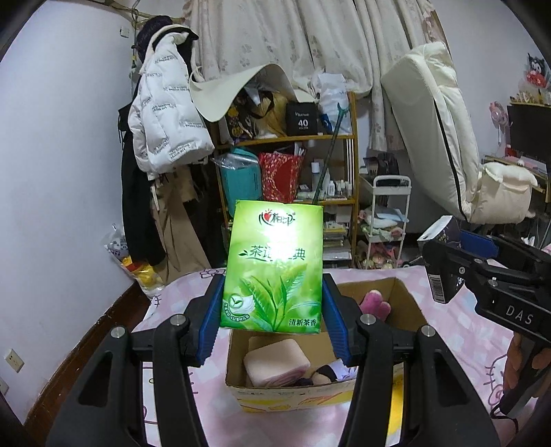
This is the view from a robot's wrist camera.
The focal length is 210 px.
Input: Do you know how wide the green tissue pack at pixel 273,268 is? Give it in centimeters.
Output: Roughly 5.0 cm
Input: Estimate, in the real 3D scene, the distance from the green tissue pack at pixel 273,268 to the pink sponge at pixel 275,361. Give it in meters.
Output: Roughly 0.198 m
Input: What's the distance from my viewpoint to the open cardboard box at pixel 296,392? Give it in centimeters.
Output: Roughly 15.8 cm
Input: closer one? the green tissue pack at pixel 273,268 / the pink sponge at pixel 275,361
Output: The green tissue pack
